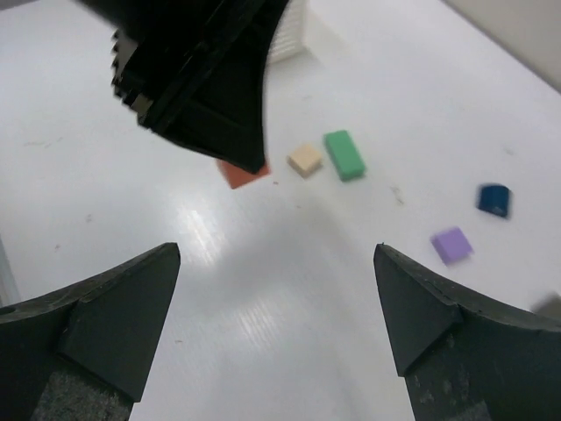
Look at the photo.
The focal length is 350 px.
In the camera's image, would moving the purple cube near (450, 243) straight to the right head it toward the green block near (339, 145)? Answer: no
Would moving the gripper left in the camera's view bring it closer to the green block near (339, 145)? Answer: no
